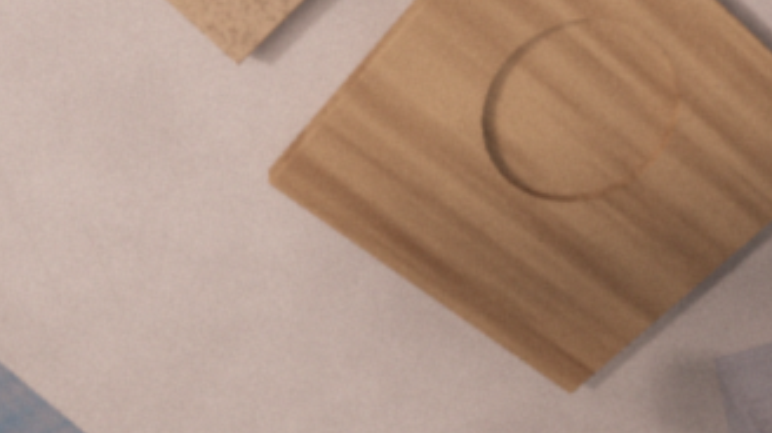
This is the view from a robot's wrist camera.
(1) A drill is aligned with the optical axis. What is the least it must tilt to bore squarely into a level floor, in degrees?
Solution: About 29 deg
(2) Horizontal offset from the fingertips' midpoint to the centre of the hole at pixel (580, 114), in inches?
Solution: About 2.8 in
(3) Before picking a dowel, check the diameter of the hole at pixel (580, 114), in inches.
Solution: About 1.8 in
